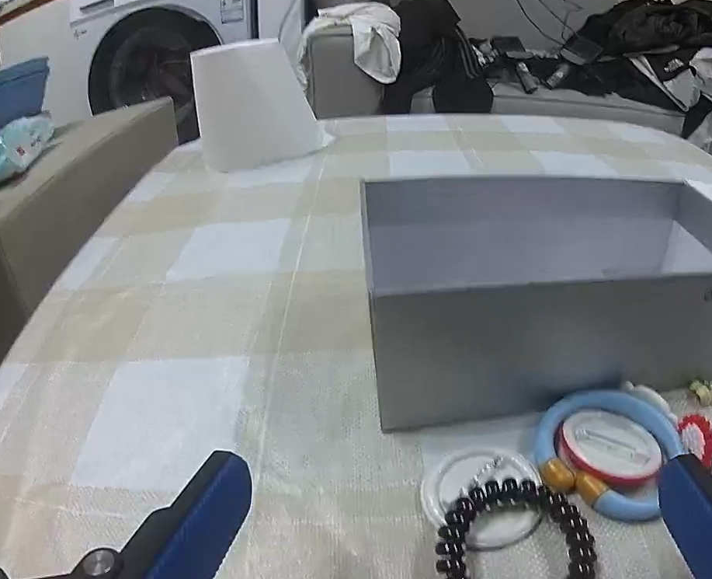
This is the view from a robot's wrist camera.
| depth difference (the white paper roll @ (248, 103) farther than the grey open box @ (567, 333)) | 27.1 cm |
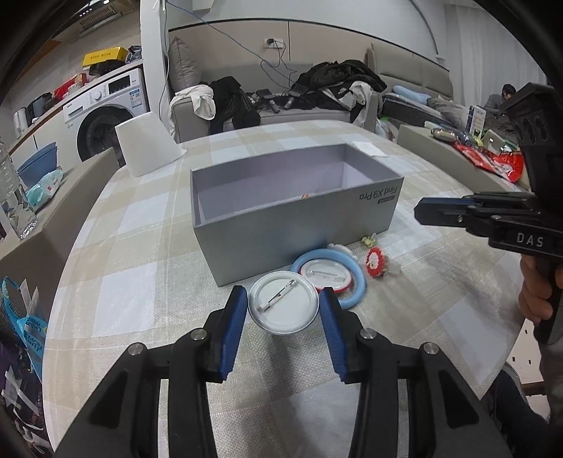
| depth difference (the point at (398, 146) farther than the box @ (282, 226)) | 27.7 cm |
